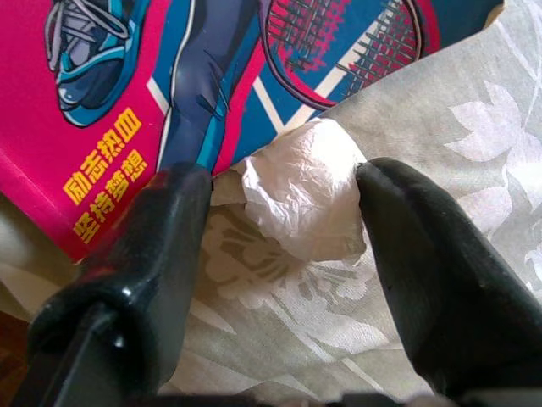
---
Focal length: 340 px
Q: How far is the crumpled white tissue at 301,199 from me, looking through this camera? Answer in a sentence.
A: Its depth is about 9.6 centimetres.
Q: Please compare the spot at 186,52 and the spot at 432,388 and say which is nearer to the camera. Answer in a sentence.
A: The spot at 432,388 is nearer.
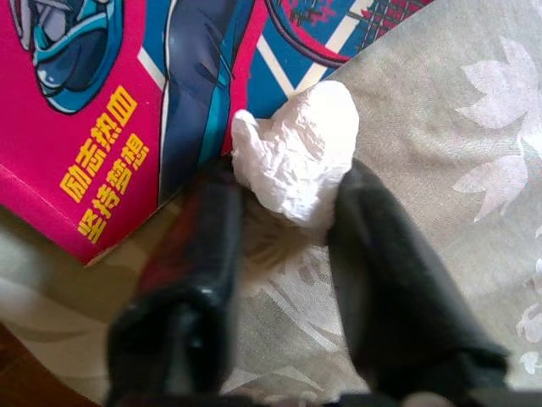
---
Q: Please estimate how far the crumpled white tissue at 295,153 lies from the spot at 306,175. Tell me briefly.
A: Roughly 0.6 centimetres.
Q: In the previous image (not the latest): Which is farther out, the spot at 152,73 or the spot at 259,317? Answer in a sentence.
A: That would be the spot at 259,317.
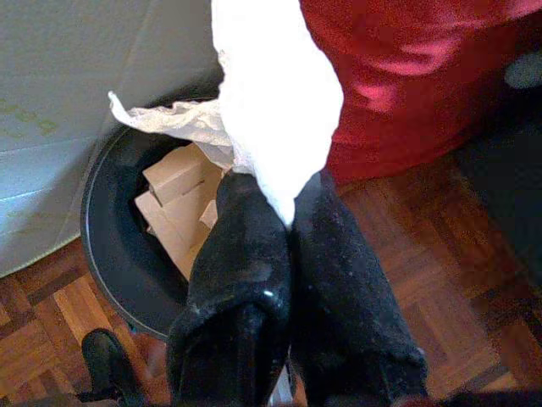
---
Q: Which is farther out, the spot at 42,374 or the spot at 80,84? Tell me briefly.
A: Looks like the spot at 42,374.
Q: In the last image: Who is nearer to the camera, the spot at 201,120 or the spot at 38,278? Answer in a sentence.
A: The spot at 201,120 is closer to the camera.
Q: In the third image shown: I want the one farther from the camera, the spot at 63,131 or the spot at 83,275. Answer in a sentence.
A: The farther one is the spot at 83,275.
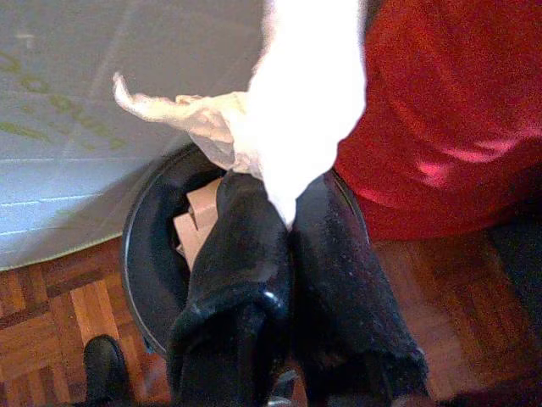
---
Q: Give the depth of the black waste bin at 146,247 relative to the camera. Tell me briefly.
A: 45.9 centimetres or so.
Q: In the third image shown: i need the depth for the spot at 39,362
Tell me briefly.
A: Estimated at 69.4 centimetres.
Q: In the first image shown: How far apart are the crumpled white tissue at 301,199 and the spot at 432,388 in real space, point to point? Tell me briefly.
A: Somewhere around 5.3 centimetres.
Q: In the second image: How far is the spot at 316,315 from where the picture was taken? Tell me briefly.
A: About 11.2 centimetres.
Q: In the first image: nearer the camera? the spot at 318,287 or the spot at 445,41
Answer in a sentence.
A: The spot at 445,41 is closer.
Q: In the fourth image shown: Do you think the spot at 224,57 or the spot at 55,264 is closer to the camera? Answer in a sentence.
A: The closer one is the spot at 224,57.
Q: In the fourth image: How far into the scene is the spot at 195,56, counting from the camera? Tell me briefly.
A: 28.0 centimetres, roughly.
